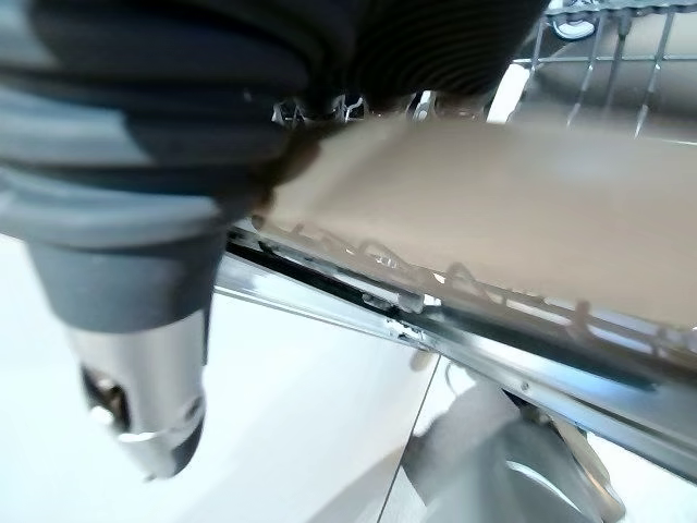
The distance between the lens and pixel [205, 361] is 7.9 centimeters.
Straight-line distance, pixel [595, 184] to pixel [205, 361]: 8.8 centimeters.
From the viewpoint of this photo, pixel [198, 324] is 7.1 centimeters away.
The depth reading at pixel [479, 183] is 7.2 centimeters.
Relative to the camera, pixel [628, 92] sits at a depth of 17.0 centimeters.
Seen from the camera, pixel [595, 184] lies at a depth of 6.5 centimeters.
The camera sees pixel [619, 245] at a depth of 5.9 centimeters.
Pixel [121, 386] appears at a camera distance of 6.8 centimeters.
